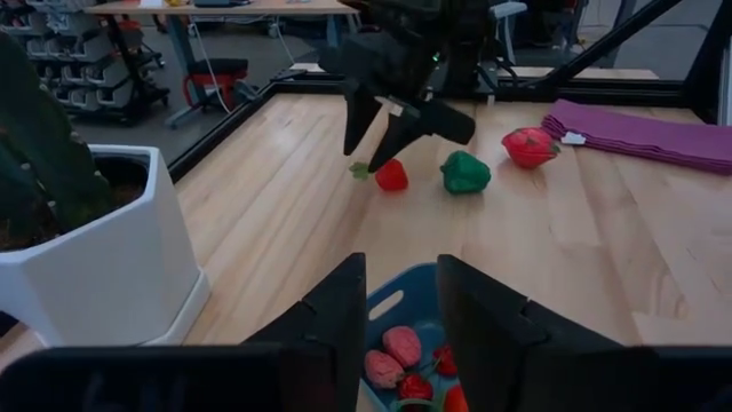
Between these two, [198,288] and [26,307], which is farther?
[198,288]

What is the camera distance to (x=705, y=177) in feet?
1.456

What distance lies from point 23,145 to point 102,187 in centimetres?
4.9

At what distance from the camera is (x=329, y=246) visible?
0.388 meters

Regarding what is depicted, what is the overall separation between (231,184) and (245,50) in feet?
11.130

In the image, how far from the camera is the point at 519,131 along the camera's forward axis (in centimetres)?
47.7

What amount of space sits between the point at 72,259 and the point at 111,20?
316.7 centimetres

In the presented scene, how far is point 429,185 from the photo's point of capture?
46.1 centimetres

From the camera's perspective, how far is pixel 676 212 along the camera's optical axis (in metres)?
0.397

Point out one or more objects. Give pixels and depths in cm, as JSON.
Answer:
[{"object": "green stem", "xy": [360, 171], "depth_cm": 45.6}]

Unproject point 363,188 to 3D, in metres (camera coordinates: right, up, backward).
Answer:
(-0.006, 0.027, -0.468)

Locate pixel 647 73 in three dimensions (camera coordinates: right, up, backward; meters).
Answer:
(0.531, 0.258, -0.695)

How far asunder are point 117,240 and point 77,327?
7.1 centimetres

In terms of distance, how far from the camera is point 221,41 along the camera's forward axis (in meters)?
3.658

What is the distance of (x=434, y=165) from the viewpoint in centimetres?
49.9

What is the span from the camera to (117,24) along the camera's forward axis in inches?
102.16

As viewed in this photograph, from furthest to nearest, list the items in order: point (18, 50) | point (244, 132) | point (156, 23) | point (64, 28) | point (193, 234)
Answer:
point (156, 23)
point (64, 28)
point (244, 132)
point (193, 234)
point (18, 50)

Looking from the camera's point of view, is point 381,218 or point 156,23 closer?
point 381,218
